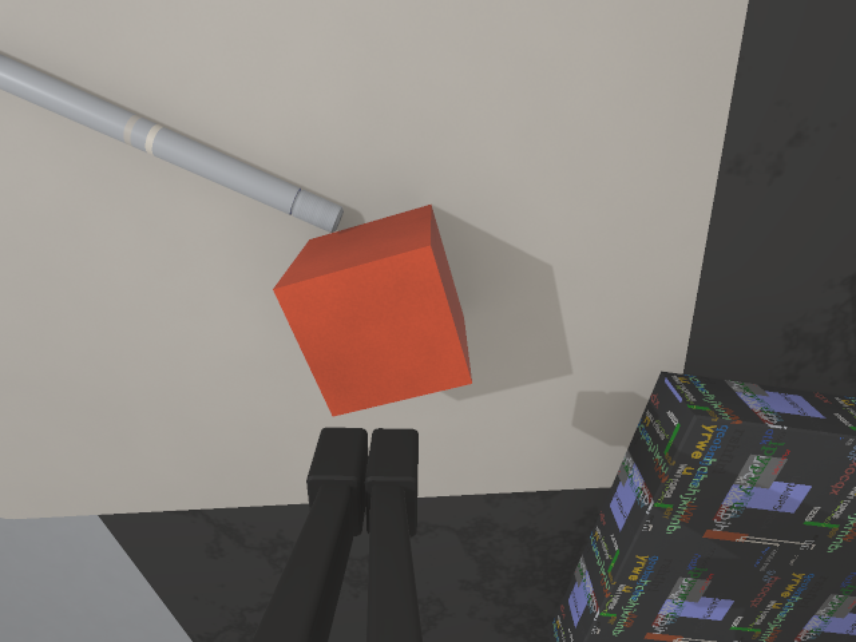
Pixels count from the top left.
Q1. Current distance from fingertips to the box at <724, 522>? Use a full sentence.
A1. The distance from the fingertips to the box at <724, 522> is 15.2 centimeters.

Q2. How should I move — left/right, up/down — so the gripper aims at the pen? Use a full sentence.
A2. Pointing the fingers straight at the pen calls for a shift of 6.3 centimeters left and 5.4 centimeters up.

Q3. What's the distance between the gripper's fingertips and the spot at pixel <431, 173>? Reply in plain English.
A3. Straight-line range from the fingertips to the spot at pixel <431, 173>: 9.1 centimeters.

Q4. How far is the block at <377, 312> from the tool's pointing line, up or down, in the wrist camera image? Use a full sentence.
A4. In the gripper's frame, the block at <377, 312> sits relative to its pointing line, up or down, at 1.6 centimeters up.

